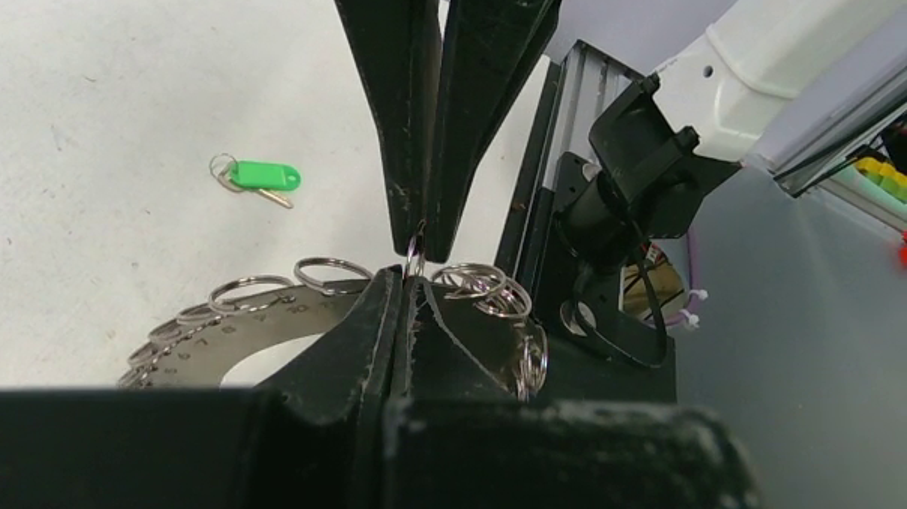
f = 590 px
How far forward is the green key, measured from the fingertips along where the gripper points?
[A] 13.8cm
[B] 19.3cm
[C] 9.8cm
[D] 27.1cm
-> B
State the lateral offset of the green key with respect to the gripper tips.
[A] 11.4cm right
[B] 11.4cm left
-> B
